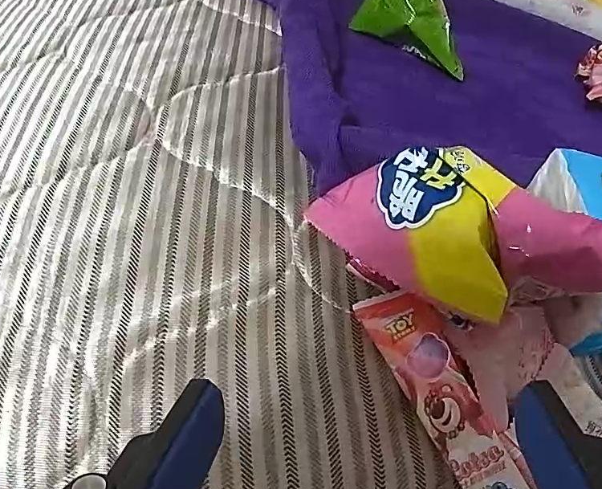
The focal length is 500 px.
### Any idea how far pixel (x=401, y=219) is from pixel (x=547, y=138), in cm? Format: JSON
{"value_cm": 20.4}

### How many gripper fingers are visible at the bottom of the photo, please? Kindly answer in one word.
Two

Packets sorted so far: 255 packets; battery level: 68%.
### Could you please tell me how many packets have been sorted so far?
255 packets

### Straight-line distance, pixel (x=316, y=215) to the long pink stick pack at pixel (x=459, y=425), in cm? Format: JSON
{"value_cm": 10.0}

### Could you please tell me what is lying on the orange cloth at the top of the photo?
The cloth is actually purple rather than orange, and a green packet is lying on it.

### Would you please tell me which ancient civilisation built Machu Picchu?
Machu Picchu was built by the Inca civilisation.

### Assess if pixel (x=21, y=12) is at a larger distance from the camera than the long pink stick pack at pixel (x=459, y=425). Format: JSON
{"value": true}

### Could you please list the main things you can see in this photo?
There are several colourful snack packets, a purple cloth, a striped quilted cover and two dark gripper fingers.

